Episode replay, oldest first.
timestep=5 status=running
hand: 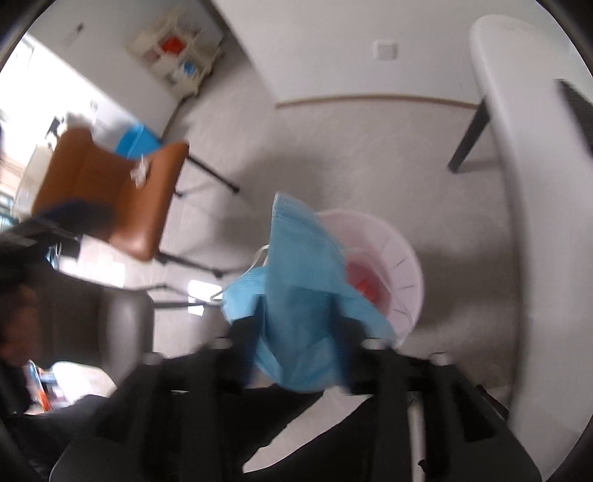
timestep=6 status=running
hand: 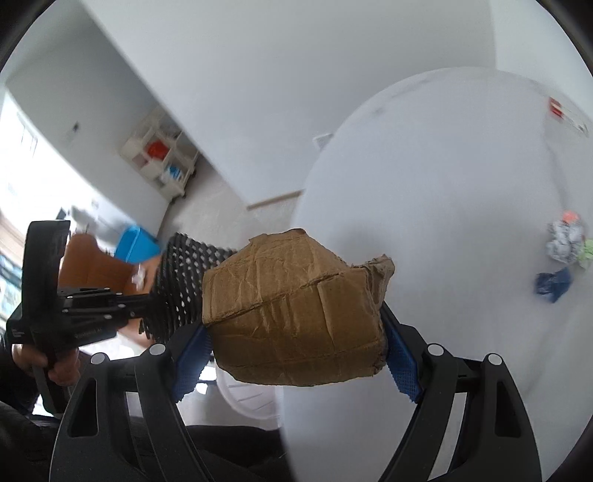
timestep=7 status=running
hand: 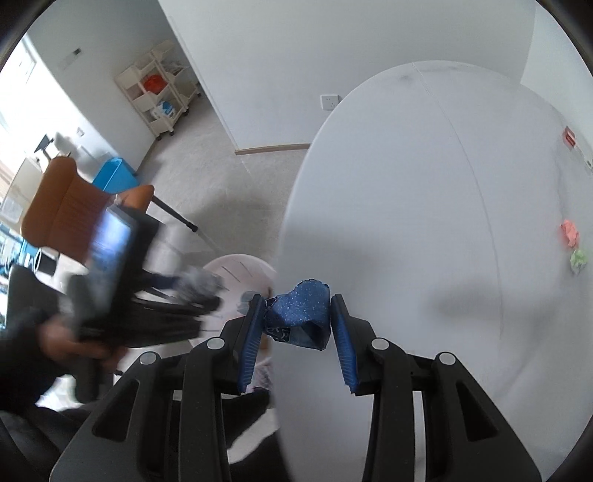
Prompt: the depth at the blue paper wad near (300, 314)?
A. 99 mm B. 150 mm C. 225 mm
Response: A.

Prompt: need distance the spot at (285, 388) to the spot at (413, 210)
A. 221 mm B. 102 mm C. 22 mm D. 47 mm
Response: A.

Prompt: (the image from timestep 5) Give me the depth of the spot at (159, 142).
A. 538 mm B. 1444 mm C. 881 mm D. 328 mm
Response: B.

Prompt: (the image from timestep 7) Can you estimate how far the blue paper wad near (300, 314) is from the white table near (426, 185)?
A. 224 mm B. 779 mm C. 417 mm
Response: A.

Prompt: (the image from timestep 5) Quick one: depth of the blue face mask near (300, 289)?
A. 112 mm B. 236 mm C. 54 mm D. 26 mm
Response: A.

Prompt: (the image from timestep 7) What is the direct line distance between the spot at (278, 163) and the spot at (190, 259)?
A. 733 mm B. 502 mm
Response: A.

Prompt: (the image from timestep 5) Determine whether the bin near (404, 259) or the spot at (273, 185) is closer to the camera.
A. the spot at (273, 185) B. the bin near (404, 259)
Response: B.

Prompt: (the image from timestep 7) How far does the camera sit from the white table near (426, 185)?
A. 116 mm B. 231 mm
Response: B.

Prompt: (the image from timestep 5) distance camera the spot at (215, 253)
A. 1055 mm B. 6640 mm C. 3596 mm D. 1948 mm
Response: A.

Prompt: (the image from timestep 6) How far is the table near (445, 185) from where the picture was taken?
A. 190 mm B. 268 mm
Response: B.

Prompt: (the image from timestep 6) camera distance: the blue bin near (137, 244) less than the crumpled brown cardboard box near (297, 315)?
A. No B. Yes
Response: A.

